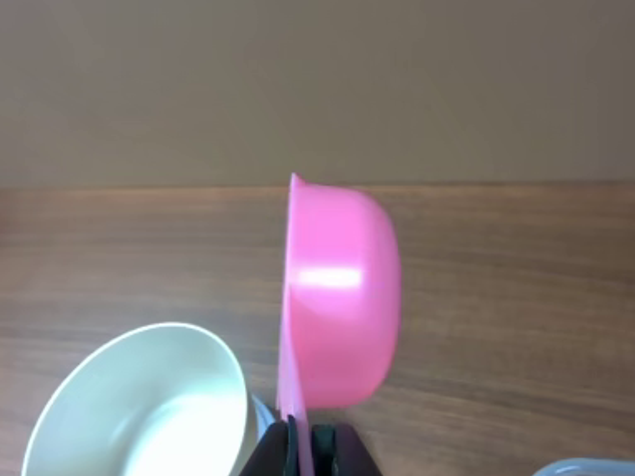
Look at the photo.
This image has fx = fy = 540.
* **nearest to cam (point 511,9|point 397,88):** point 511,9
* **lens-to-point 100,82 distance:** 59.8 cm
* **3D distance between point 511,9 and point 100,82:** 43.2 cm
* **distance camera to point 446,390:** 41.6 cm
